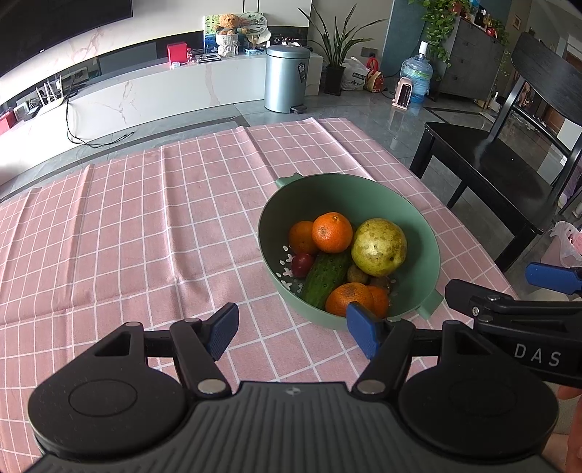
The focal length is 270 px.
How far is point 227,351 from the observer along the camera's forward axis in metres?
0.26

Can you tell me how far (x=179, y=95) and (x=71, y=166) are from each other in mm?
770

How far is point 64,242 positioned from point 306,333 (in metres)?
0.40

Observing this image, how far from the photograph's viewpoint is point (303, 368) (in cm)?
26.0

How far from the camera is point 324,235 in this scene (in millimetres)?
288

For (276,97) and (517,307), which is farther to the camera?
(276,97)

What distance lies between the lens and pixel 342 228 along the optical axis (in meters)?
0.29

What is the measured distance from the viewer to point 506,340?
0.281 ft

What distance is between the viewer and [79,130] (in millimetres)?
1150

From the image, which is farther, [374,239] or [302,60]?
[302,60]

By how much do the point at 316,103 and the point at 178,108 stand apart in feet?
2.96

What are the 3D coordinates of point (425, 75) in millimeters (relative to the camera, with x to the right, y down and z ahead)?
(1125, -1424, 1769)

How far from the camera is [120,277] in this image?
0.30 metres

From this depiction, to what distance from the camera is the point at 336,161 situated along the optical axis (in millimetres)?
495

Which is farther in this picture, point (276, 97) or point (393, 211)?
point (276, 97)

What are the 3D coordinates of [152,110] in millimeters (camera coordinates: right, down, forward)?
(-846, -800, 1338)

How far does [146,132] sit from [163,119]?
0.557 feet

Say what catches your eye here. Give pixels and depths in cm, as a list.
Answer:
- cucumber (326,278): 28.0 cm
- green colander bowl (364,193): 34.3 cm
- small red fruit (302,264): 31.4 cm
- pink checked tablecloth (127,226): 35.5 cm
- yellow-green pear (378,247): 27.0 cm
